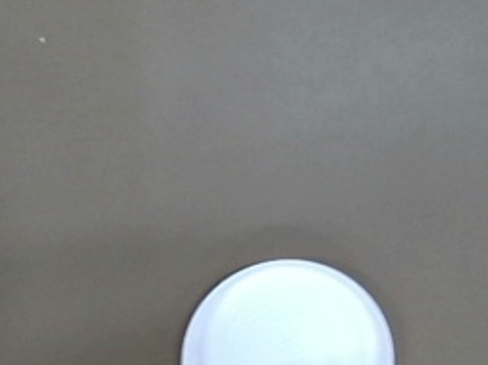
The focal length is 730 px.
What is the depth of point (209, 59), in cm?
62.7
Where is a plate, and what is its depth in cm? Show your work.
Position in the image: (288, 335)
Endpoints: (182, 361), (394, 361)
Size in the image = 394 - 182 = 212 px
Real size: about 18.8 cm
Distance = focal length * real size / size in the image = 730 * 18.8 / 212 = 64.7 cm
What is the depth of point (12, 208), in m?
0.643
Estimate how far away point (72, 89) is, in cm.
63.0
